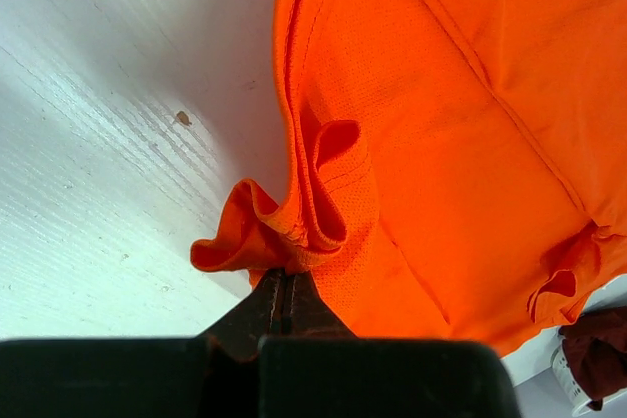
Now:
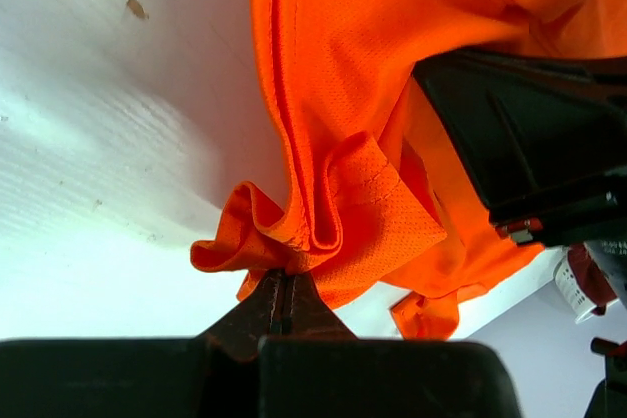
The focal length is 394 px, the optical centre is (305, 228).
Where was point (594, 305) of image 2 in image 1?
[589, 399]
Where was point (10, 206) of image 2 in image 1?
[58, 252]
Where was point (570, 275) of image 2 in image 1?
[566, 364]
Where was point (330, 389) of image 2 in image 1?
on the gripper
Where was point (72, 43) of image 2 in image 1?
[134, 139]
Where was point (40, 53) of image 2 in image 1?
[109, 145]
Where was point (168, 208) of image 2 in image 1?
[184, 266]
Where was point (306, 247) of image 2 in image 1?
moved
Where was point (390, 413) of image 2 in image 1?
on the gripper
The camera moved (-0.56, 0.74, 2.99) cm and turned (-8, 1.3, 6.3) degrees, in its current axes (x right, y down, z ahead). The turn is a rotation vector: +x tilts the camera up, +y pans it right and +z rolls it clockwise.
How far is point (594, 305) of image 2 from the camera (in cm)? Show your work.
In image 1: (589, 399)
Lens distortion: small
With the camera's turn undone = (589, 399) rotated by (8, -1.3, -6.3) degrees = (577, 306)
Parallax in x = 577 − 594 = -17 px
Pixels from centre = 577 − 305 = 272 px
Depth = (focal length × move right − pixels from centre × move ahead) / parallax = (394 × (-0.56) − 272 × 2.99) / (-17) = (-220.64 − 813.28) / (-17) = -1033.92 / (-17) = 60.8 cm
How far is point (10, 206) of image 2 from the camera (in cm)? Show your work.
In image 1: (58, 252)
Lens distortion: small
With the camera's turn undone = (58, 252) rotated by (8, -1.3, -6.3) degrees = (47, 225)
Parallax in x = 47 − 10 = 37 px
Pixels from centre = 47 − 305 = -258 px
Depth = (focal length × move right − pixels from centre × move ahead) / parallax = (394 × (-0.56) − (-258) × 2.99) / 37 = (-220.64 − (-771.42)) / 37 = 550.78 / 37 = 14.9 cm
